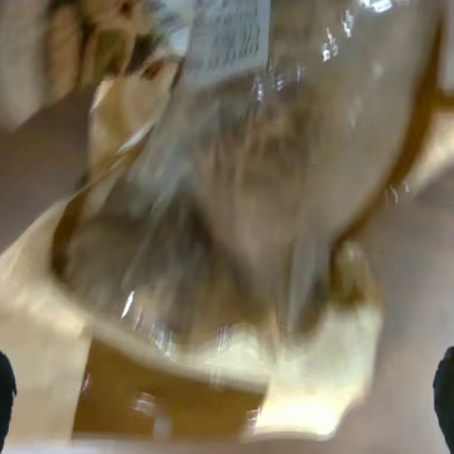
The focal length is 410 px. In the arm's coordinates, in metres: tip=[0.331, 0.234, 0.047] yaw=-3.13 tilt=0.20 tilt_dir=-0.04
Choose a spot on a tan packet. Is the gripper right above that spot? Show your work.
Tan packet: pixel (249, 227)
Going straight down, the gripper lands at: (262, 270)
Error right in the image ≈ -0.005 m
Error up in the image ≈ 0.014 m
Image right, in the arm's axes = (cos(yaw), sin(yaw)) = (cos(-3.13), sin(-3.13)) = (-1.000, -0.012)
Image up, in the arm's axes = (-sin(yaw), cos(yaw)) = (0.012, -1.000)
Move = error right × image right + error up × image up = -0.005 × (-1.000, -0.012) + 0.014 × (0.012, -1.000) = (0.005, -0.014) m
Goal = tip + move = (0.331, 0.234) + (0.005, -0.014) = (0.336, 0.220) m
Distance to move = √(0.005² + (-0.014)²) = 0.015 m
Lined up (within 0.02 m)? 0.015 < 0.02, so yes
